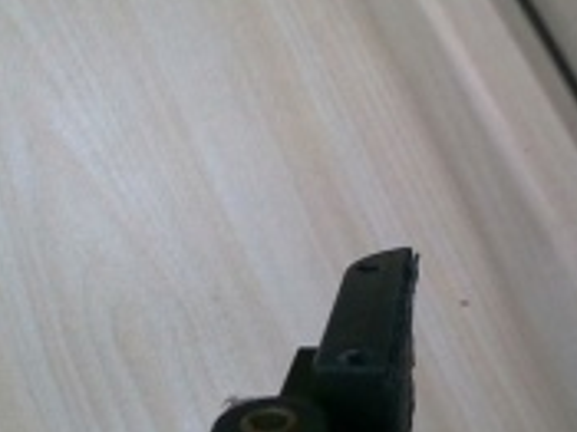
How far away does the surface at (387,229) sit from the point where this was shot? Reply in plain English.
From where the picture was taken, the surface at (387,229) is about 184 millimetres away.
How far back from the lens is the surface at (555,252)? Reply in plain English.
From the lens, the surface at (555,252) is about 173 millimetres away.
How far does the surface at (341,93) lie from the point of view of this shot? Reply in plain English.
The distance between the lens and the surface at (341,93) is 191 millimetres.
